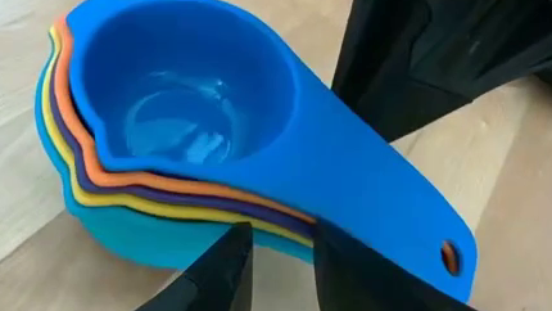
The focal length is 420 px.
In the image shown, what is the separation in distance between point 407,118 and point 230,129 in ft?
0.196

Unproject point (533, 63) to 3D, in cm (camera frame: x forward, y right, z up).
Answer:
(12.1, 7.1, 2.5)

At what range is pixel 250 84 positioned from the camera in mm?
146

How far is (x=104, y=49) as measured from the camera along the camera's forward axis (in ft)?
0.407

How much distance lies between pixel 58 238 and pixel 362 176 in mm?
110

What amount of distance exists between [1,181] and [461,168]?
217 millimetres

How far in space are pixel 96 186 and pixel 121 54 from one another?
5.0 cm

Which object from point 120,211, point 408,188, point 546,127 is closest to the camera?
point 120,211

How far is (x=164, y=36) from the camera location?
0.455 ft

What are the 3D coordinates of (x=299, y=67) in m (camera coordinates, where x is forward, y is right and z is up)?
(0.133, 0.007, 0.028)

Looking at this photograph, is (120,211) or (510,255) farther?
(510,255)

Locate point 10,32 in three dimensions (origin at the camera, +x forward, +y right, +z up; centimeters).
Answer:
(19.0, -12.7, 5.9)

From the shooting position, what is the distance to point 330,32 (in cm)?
26.2

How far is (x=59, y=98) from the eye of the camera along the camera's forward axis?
108 mm

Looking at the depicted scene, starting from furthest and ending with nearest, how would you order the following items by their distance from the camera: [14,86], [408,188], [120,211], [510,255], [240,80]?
[510,255] → [14,86] → [240,80] → [408,188] → [120,211]

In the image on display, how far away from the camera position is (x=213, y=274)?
0.242 ft

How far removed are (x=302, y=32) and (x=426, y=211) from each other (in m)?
0.157

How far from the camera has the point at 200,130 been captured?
0.149 meters

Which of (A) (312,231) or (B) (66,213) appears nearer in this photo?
(A) (312,231)

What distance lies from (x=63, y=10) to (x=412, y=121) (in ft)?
0.594

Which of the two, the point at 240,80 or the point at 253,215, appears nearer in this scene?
the point at 253,215

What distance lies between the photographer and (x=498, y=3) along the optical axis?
0.347ft

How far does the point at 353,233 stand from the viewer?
112 millimetres
